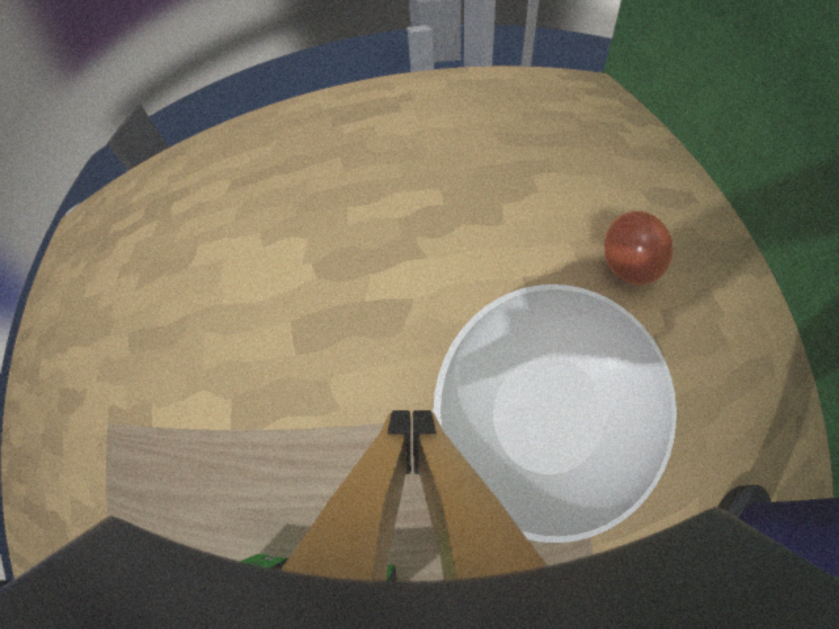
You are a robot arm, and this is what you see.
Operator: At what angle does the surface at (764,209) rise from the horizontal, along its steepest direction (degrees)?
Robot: 90
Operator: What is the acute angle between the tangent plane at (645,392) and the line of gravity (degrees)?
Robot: 44
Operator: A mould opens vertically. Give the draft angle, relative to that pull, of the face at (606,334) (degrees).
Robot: 46
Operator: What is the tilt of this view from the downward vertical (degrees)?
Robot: 25
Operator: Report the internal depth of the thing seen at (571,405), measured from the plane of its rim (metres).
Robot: 0.038
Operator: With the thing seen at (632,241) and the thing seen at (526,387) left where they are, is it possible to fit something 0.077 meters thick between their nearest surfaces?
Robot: No
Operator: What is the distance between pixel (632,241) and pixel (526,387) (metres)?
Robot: 0.145
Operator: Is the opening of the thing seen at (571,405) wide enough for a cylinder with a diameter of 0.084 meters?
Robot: Yes
